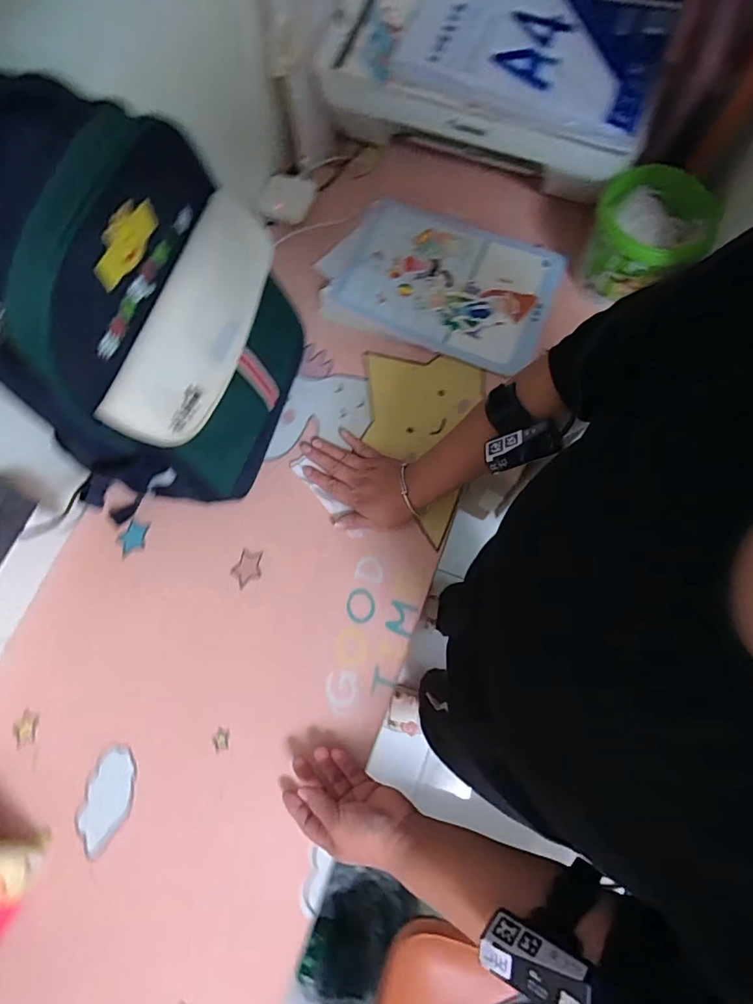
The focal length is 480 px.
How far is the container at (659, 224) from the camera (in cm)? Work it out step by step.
Endpoints: (590, 232), (717, 232)
Real size: about 16.1 cm
Size in pixels = 717 - 590 = 127 px
Depth = focal length * real size / size in pixels = 480 * 16.1 / 127 = 60.9 cm
